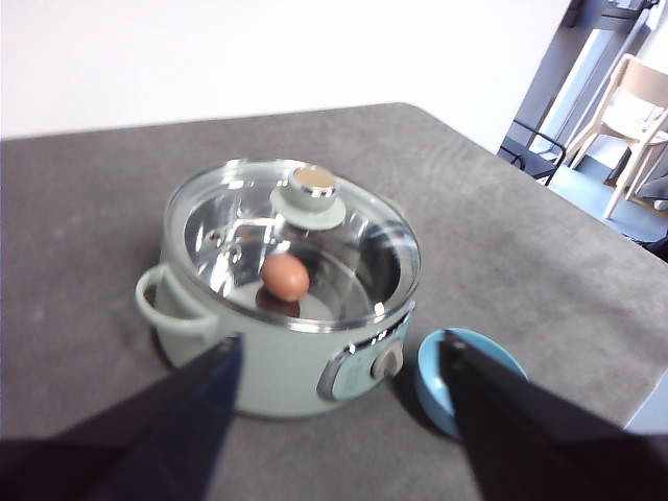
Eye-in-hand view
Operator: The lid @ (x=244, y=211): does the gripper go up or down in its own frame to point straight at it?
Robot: To aim directly at the lid @ (x=244, y=211), the end effector must shift, in its own frame, down.
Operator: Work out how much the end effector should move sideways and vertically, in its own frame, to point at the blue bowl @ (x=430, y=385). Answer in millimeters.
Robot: It's 91 millimeters to the right and 228 millimeters down.
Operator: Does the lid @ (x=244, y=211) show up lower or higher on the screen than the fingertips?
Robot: In the 2D image, the lid @ (x=244, y=211) appears higher than the fingertips.
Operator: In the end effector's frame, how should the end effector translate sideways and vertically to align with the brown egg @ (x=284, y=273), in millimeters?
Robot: Aligning the claw with the brown egg @ (x=284, y=273) in the gripper's own frame takes 59 millimeters to the left and 120 millimeters down.
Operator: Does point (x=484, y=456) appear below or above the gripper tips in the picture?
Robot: Point (x=484, y=456) appears below the gripper tips in the picture.
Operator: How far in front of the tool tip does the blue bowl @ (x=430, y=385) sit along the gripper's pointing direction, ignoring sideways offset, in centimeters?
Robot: I'd say 29.3 centimeters.
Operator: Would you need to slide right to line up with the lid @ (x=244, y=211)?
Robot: No
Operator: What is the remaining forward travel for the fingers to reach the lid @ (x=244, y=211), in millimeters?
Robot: Looks like 355 millimeters.
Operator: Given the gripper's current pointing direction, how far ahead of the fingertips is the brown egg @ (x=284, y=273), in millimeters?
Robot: The brown egg @ (x=284, y=273) is 331 millimeters ahead.
